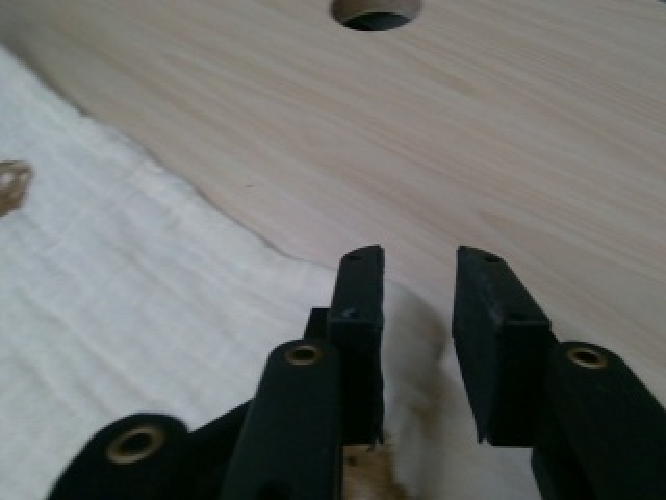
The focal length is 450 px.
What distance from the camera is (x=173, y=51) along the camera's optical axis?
0.786ft

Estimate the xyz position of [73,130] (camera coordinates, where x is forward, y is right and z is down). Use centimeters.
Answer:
(21.5, -11.6, -5.4)

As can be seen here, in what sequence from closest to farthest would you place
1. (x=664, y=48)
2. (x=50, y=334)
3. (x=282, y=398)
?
(x=282, y=398) < (x=50, y=334) < (x=664, y=48)

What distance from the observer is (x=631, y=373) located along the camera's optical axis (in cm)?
6.1

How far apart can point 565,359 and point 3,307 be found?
0.182 meters

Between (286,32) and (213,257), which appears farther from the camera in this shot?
(286,32)

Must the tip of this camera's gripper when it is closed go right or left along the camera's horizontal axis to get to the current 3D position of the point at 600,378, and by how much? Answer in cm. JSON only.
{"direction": "right", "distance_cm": 1.8}

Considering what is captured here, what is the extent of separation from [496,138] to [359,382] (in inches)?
5.54

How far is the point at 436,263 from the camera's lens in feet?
0.508

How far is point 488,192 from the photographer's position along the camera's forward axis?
0.167 metres

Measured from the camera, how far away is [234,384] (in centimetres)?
14.2

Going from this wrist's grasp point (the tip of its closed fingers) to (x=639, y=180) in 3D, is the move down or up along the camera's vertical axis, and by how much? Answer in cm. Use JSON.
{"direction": "up", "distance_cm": 3.3}

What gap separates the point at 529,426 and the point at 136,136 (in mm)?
197

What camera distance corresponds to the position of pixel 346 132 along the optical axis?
193 millimetres

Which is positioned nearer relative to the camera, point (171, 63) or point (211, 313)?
point (211, 313)

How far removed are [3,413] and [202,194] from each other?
9.5 centimetres

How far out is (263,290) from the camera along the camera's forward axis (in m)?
0.158

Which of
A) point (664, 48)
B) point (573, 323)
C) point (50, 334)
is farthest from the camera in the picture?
point (664, 48)

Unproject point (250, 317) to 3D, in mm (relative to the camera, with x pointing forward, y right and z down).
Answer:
(154, -27, 23)

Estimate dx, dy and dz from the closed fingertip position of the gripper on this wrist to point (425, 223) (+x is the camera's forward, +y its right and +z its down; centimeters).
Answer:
(5.3, 1.5, -1.6)

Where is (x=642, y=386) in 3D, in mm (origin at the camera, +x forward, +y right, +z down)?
(58, 42, 19)

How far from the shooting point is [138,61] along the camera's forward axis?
9.36 inches

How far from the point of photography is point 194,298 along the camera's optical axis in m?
0.160

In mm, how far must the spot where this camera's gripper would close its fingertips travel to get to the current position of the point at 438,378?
42

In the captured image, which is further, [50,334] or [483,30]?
[483,30]

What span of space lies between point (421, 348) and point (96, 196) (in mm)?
143

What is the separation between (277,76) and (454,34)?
90mm
